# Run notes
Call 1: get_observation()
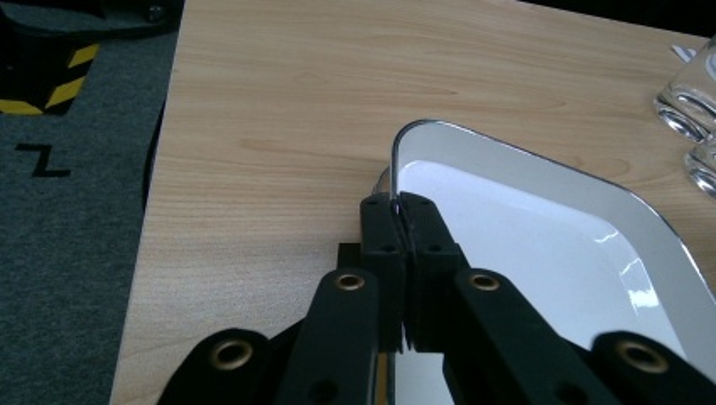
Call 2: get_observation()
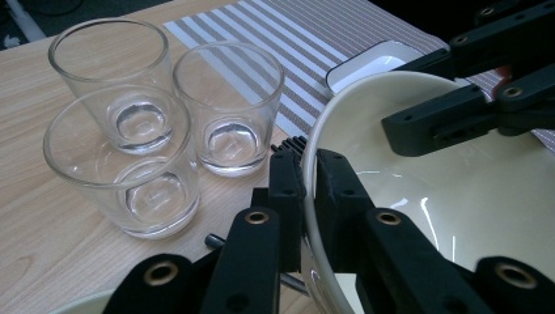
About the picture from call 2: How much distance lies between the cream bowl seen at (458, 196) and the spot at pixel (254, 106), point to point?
About 126 mm
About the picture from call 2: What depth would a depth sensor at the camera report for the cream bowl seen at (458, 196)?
About 153 mm
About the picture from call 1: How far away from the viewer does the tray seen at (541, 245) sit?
About 187 mm
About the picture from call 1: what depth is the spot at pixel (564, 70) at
About 322 mm
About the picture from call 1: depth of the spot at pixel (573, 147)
About 252 mm
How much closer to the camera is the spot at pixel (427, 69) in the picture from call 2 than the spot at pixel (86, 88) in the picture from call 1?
853 mm
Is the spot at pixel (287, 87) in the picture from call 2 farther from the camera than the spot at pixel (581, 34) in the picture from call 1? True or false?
False
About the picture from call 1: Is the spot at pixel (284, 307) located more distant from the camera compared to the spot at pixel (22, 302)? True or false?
False
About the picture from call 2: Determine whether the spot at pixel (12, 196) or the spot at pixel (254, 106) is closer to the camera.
The spot at pixel (254, 106)
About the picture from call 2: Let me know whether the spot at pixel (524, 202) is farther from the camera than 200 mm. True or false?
False
